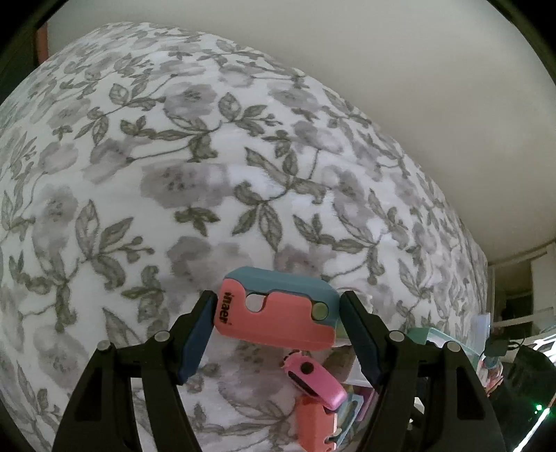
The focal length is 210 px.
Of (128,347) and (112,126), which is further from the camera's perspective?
(112,126)

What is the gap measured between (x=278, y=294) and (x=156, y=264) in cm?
9.2

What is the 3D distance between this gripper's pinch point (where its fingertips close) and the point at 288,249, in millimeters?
56

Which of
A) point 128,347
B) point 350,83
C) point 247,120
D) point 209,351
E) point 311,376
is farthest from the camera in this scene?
point 350,83

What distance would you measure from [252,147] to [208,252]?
11.1cm

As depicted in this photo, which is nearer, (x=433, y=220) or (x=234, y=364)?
(x=234, y=364)

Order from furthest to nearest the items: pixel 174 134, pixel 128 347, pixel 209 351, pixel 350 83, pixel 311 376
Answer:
pixel 350 83, pixel 174 134, pixel 209 351, pixel 311 376, pixel 128 347

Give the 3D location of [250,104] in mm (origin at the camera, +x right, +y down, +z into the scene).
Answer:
(-32, -157, 212)

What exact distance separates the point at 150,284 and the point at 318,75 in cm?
39.4

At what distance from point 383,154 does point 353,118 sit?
0.237 feet

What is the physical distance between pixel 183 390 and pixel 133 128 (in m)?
0.237

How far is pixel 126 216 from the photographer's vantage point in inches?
5.36

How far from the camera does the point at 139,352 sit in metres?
0.063

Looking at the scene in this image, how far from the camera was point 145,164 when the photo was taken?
151 millimetres

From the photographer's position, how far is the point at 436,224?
288 millimetres

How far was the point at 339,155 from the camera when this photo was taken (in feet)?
0.774

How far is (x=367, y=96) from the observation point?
0.292 metres

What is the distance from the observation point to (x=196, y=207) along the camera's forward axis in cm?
16.0

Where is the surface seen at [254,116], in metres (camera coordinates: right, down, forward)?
(-0.025, -0.136, 0.209)

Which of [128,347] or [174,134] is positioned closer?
[128,347]

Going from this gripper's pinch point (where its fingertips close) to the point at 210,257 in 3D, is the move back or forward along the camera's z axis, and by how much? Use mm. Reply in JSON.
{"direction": "forward", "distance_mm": 24}

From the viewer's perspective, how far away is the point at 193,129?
0.584 feet

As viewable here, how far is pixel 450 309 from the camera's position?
0.257 metres

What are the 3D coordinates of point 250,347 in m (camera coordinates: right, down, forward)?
(-0.021, 0.082, 0.147)

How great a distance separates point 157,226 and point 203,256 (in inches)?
1.73

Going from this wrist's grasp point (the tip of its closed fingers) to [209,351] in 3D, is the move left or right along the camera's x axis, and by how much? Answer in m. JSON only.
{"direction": "left", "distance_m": 0.049}

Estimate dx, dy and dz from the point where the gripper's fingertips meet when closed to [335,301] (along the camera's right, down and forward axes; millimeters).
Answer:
(34, 1, -14)
